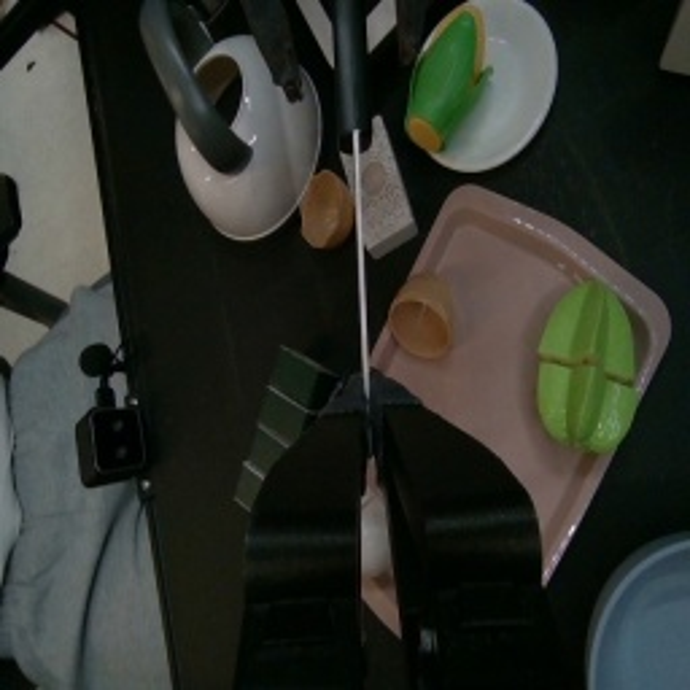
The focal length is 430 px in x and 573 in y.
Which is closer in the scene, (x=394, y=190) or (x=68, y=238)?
(x=394, y=190)

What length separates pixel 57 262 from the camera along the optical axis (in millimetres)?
1652

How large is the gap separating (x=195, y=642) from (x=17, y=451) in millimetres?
517

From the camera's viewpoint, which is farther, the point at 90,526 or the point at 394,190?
the point at 90,526

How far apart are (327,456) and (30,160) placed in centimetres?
228.3

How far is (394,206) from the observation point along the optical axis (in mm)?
280

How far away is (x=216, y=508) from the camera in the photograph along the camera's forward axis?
0.340m

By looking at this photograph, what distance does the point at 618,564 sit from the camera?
8.88 inches

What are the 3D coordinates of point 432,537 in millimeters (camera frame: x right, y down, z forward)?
(14, 25, 72)

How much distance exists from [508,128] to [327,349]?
0.165 m

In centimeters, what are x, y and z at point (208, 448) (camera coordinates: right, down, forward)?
(-11.5, 6.6, 35.1)

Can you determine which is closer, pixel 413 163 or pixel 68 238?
pixel 413 163

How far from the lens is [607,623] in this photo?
0.638 ft

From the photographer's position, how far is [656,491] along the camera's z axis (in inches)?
8.76

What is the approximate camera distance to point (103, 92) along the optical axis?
463 mm

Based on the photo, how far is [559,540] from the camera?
0.767ft

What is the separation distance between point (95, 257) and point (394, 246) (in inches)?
63.77
